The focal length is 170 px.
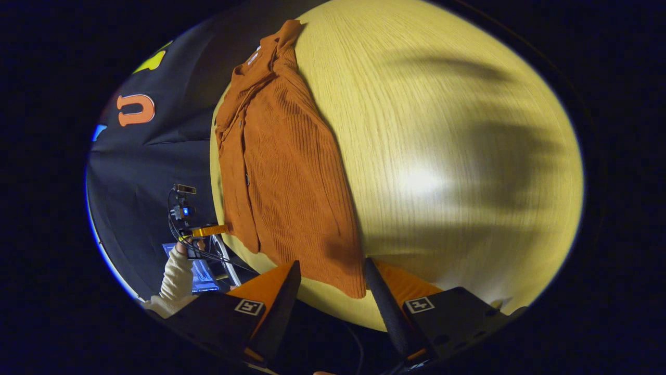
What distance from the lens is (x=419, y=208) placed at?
0.395 feet

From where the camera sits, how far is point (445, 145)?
9.9 cm

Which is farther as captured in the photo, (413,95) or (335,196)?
(335,196)

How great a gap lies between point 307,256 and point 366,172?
13.4cm

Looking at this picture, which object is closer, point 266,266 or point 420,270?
point 420,270

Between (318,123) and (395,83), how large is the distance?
0.293 feet

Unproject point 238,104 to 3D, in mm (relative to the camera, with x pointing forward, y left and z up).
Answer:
(261, 199, 206)

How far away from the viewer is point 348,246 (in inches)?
5.99

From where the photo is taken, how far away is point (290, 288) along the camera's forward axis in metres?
0.103

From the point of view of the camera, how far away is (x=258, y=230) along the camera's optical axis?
26.5 cm

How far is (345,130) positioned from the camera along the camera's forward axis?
0.501 feet

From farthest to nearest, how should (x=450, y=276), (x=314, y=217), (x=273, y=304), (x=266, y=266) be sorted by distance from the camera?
(x=266, y=266) → (x=314, y=217) → (x=450, y=276) → (x=273, y=304)

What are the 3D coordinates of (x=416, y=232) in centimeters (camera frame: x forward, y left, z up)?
(12.3, -6.8, -3.8)

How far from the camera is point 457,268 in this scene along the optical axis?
0.098 meters

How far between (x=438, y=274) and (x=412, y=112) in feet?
0.518

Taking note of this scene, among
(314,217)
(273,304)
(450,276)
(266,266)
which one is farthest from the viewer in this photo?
(266,266)

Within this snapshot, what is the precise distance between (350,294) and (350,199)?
0.117 m

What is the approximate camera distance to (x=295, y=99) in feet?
0.567

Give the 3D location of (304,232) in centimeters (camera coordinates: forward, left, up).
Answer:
(19.5, 3.6, -5.6)

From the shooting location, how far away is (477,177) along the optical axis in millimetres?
87

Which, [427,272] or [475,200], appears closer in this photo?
[475,200]

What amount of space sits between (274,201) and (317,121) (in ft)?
0.438

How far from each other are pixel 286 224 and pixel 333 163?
0.115 m
